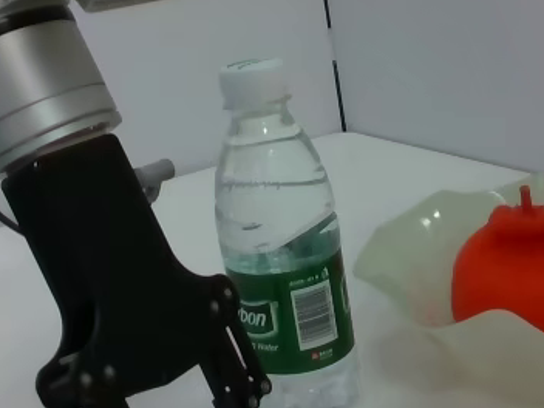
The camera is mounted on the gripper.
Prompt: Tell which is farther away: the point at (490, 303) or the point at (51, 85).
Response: point at (490, 303)

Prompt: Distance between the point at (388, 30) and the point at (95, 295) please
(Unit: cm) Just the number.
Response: 65.7

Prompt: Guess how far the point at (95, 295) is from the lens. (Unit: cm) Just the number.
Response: 31.2

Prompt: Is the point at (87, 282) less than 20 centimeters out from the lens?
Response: Nope

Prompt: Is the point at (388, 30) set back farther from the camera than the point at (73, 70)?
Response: Yep

